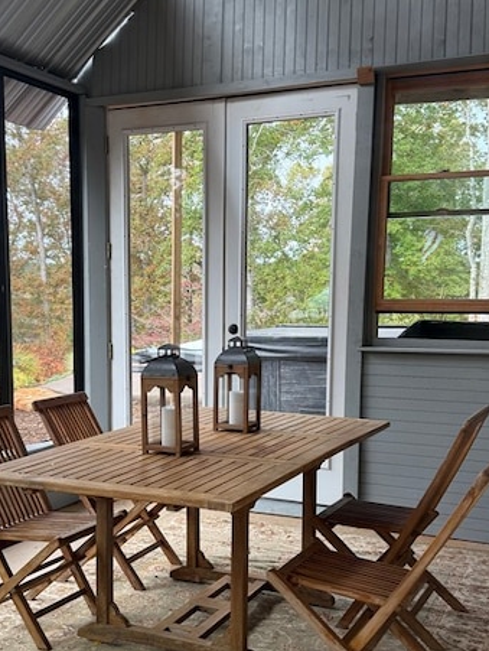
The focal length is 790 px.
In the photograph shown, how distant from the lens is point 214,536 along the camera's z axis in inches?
183

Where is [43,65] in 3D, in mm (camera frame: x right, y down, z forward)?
(-1341, -1718, 5374)

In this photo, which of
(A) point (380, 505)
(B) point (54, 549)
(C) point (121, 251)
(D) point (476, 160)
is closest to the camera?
(B) point (54, 549)

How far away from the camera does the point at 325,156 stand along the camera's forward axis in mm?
5171

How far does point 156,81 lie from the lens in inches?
218

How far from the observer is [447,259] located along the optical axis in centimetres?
489

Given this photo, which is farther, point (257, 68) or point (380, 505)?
point (257, 68)

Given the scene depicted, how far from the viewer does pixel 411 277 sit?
4966 mm

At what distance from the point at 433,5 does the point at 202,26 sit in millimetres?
1491

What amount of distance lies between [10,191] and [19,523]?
248 cm

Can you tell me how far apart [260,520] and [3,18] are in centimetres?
345

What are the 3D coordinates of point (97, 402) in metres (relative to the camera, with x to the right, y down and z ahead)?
(-1.10, 0.57, 5.82)

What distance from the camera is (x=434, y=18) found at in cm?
480

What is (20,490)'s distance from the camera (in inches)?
138

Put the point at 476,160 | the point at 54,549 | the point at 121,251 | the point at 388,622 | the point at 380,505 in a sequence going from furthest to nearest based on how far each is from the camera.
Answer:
1. the point at 121,251
2. the point at 476,160
3. the point at 380,505
4. the point at 54,549
5. the point at 388,622

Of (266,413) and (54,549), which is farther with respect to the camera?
(266,413)

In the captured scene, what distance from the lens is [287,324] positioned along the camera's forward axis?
529cm

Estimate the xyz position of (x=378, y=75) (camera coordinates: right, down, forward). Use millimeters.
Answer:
(799, -1490, 4994)

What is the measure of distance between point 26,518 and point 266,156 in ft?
9.64

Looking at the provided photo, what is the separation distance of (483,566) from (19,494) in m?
2.48

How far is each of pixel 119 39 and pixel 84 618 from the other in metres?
3.99

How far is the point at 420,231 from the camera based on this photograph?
16.2 feet
